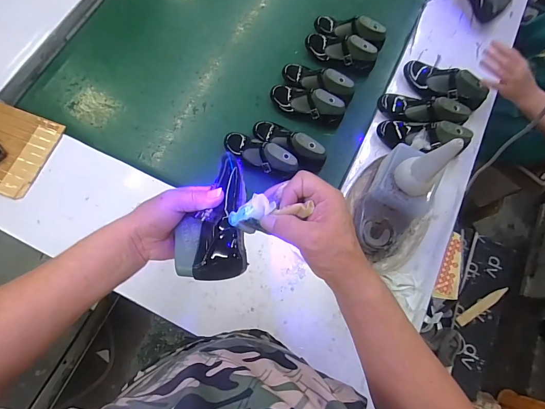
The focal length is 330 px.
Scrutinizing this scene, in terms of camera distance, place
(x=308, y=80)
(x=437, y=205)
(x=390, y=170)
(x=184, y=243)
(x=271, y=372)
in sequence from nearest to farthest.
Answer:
(x=271, y=372) → (x=184, y=243) → (x=390, y=170) → (x=437, y=205) → (x=308, y=80)

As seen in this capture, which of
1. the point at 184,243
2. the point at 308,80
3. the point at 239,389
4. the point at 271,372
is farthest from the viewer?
the point at 308,80

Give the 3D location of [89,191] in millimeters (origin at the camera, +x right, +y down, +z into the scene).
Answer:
(-409, -29, 728)

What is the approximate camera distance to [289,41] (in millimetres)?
950

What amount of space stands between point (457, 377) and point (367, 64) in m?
0.794

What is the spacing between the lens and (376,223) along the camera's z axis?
0.714 metres

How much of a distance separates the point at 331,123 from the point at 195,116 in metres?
0.353

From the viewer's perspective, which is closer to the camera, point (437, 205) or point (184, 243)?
point (184, 243)

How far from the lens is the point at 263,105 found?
2.845ft

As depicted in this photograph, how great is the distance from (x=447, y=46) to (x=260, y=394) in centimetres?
97.3

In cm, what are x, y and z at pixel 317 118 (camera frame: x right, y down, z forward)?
(11.3, -21.7, 82.8)

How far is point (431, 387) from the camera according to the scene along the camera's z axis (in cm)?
32.1

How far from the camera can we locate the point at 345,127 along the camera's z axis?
863 mm

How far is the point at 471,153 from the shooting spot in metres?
0.795

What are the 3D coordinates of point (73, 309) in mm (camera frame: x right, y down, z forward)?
(-208, 110, 341)

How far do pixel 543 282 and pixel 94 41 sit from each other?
6.305ft

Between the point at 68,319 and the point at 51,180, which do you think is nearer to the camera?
the point at 68,319

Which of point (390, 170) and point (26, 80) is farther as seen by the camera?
point (26, 80)

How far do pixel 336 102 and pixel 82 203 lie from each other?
0.628m

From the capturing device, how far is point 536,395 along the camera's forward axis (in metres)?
1.375

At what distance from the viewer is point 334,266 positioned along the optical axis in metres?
0.324

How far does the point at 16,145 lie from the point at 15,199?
133mm

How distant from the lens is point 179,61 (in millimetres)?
894
